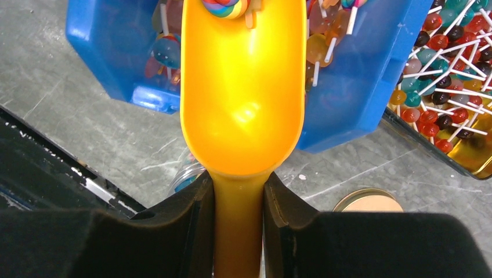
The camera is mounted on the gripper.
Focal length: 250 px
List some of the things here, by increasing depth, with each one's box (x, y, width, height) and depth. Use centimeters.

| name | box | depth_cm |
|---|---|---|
| blue plastic bin | [66, 0, 367, 153] | 12.7 |
| lollipop | [324, 10, 25, 53] | 16.4 |
| lollipop | [308, 5, 31, 29] | 17.4 |
| lollipop | [306, 34, 25, 53] | 17.5 |
| lollipop | [389, 84, 18, 32] | 22.8 |
| lollipop | [401, 108, 20, 15] | 23.5 |
| round beige lid | [334, 188, 69, 24] | 26.6 |

